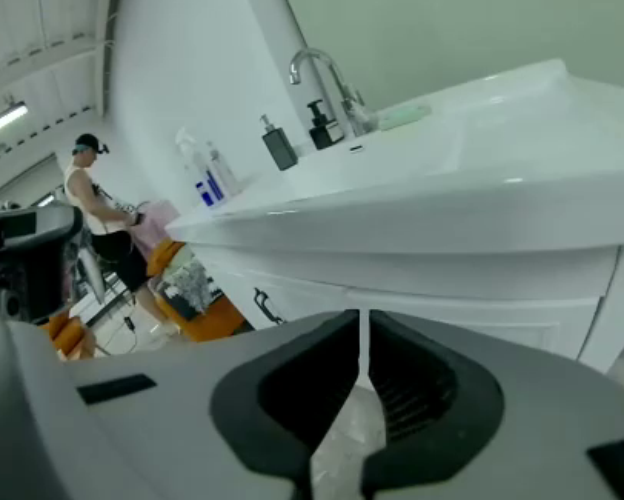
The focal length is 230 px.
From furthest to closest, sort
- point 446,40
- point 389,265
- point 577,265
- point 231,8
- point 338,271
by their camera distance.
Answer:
point 231,8 > point 446,40 > point 338,271 > point 389,265 > point 577,265

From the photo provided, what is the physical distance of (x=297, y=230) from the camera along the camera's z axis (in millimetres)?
219

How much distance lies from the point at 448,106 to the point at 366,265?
42.6 cm

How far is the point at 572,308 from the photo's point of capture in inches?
4.99

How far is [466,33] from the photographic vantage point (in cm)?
37.6

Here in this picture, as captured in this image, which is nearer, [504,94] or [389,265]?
[389,265]

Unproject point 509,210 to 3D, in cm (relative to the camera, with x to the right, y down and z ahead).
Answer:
(10.1, -1.6, 9.2)

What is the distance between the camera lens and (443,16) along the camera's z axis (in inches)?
14.88

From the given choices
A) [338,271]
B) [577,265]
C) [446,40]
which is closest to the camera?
[577,265]

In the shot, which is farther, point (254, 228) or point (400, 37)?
point (400, 37)

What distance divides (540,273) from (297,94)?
0.859 m

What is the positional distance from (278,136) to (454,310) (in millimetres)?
674

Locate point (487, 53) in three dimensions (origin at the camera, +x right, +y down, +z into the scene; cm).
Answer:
(48.1, -54.6, 37.9)

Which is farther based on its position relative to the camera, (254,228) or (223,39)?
(223,39)

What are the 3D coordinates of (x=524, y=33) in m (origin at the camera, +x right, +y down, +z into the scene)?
(0.551, -0.564, 0.276)

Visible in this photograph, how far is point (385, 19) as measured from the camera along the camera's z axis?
1.572ft

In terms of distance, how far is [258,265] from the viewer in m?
0.451

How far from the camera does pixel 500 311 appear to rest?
179 mm

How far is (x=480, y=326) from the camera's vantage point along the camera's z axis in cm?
21.0

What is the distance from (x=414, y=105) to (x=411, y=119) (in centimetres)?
4.9

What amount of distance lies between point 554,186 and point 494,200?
3.2 centimetres

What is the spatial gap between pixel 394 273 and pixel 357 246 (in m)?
0.069

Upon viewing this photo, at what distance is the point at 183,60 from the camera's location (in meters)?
0.943
